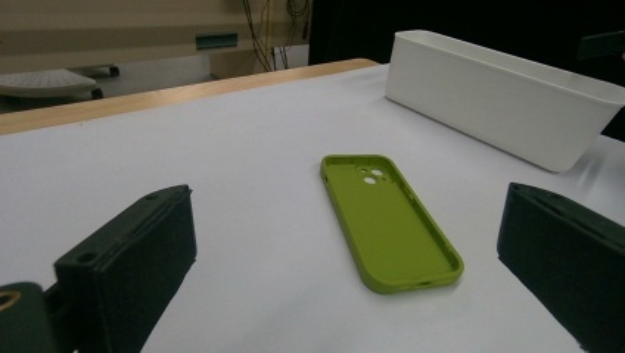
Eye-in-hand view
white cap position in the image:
Not visible
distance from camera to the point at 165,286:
7.6 centimetres
